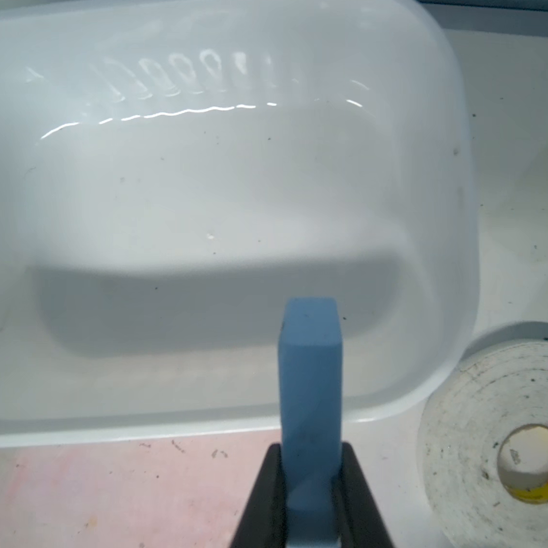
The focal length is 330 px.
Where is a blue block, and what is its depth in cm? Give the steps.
Location: (303, 448)
Edges: (281, 423), (340, 423)
Apparent size = 340 - 281 = 59 px
Real size ≈ 1.3 cm
Distance from the camera = focal length · real size / apparent size = 330 · 1.3 / 59 = 7.3 cm
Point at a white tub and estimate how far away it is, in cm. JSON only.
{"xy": [136, 166], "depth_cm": 20.1}
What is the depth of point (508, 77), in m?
0.199
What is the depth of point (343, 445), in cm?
7.6
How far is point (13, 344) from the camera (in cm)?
19.7
